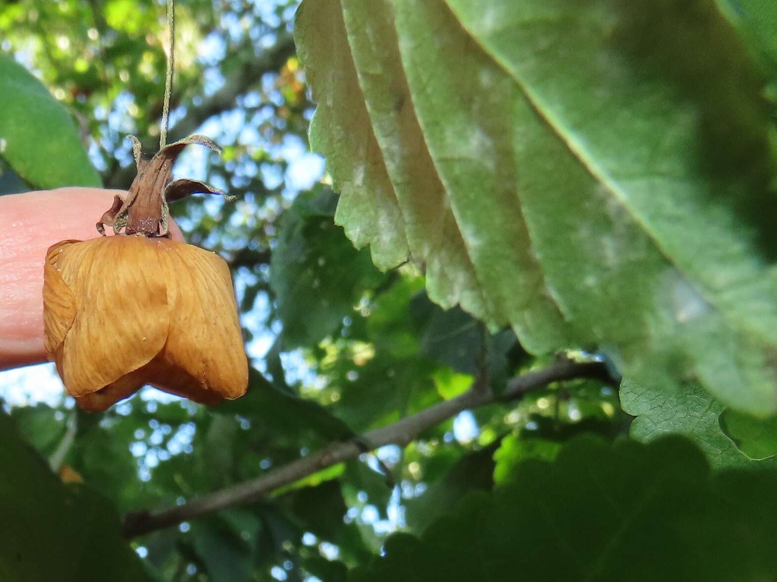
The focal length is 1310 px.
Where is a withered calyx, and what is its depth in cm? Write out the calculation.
Position in the image: (154, 191)
Opposite edges: (105, 235), (205, 137)
Size in pixels = sqrt((205 - 105)^2 + (235 - 137)^2) = 140 px
Physical size ≈ 1.2 cm
Depth = focal length * physical size / size in pixels = 1310 * 1.2 / 140 = 11.2 cm
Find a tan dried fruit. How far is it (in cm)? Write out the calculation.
Position in the image: (143, 302)
Opposite edges: (135, 148), (147, 383)
Size in pixels = sqrt((147 - 135)^2 + (383 - 148)^2) = 235 px
Physical size ≈ 1.9 cm
Depth = focal length * physical size / size in pixels = 1310 * 1.9 / 235 = 10.6 cm
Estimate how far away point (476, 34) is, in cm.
8.5
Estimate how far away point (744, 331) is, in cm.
7.8
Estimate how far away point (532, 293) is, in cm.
8.6
